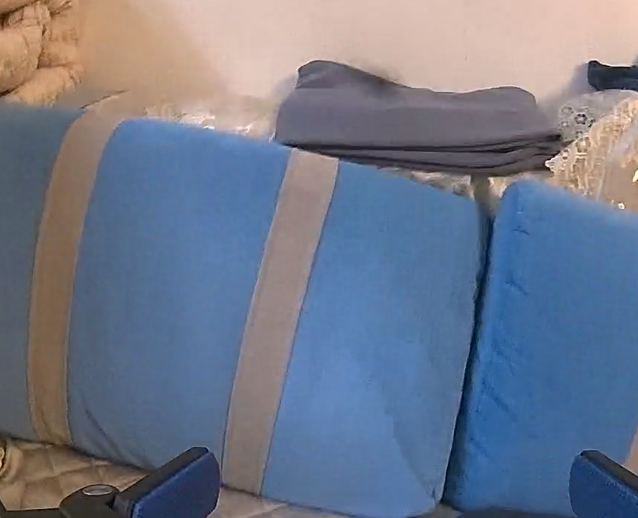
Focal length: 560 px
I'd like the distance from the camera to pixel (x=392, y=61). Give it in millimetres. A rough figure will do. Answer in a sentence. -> Pixel (x=392, y=61) sits 655 mm from the camera.
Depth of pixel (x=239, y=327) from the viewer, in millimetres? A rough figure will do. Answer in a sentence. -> Looking through the camera, pixel (x=239, y=327) is about 436 mm away.
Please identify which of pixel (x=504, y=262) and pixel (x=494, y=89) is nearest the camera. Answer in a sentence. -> Of pixel (x=494, y=89) and pixel (x=504, y=262), the one nearer the lens is pixel (x=504, y=262).
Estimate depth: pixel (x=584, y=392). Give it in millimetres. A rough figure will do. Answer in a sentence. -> The estimated depth of pixel (x=584, y=392) from the camera is 415 mm.
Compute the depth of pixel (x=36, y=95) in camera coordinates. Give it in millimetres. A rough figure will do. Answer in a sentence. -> The range from the camera to pixel (x=36, y=95) is 591 mm.
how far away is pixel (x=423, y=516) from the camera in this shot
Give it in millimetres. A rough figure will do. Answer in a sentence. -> Pixel (x=423, y=516) lies at roughly 467 mm from the camera.
